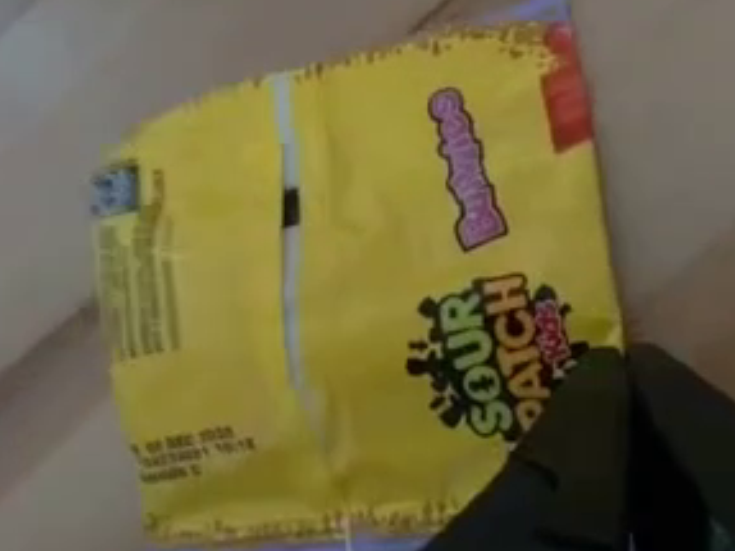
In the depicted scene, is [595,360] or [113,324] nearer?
[595,360]

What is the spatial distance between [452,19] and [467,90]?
0.013m

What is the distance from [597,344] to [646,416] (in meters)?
0.030

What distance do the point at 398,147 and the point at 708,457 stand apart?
69 millimetres

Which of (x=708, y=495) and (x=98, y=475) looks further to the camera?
(x=98, y=475)

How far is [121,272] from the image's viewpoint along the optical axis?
5.64 inches

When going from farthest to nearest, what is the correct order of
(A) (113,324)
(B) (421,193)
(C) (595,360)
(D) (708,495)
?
(A) (113,324), (B) (421,193), (C) (595,360), (D) (708,495)

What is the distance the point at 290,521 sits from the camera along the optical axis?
129mm

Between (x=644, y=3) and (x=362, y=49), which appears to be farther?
(x=362, y=49)

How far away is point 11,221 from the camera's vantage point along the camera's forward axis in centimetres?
16.4

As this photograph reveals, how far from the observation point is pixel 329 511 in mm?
126

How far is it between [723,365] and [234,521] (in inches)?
3.03

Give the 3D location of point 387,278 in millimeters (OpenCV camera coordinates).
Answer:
(3, 0, 121)

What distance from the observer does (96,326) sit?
0.506 feet

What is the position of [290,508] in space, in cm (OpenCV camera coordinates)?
(-1.1, 3.4, 12.9)

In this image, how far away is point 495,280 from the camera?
115 mm

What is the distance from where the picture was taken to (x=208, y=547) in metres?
0.137

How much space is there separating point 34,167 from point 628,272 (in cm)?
10.9

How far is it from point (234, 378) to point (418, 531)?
3.6 centimetres

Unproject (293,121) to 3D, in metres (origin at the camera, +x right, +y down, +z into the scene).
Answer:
(-0.011, -0.024, 0.133)

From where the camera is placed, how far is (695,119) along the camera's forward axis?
0.352 feet

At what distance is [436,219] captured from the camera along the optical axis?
0.392 ft

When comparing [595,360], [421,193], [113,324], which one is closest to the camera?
[595,360]
